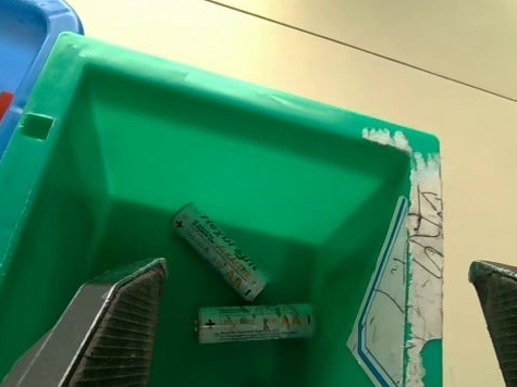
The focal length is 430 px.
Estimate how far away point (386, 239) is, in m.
0.141
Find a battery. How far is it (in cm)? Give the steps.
Position in the image: (193, 225)
Opposite edges: (179, 211), (259, 290)
Size in pixels = √((259 - 179)² + (290 - 211)²) = 112 px
Actual size ≈ 4.9 cm
Distance = focal length × actual size / size in pixels = 430 × 4.9 / 112 = 18.8 cm
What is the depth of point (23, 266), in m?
0.111
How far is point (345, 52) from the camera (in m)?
0.267
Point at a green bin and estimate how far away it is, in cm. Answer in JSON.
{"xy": [327, 192], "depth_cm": 16.6}
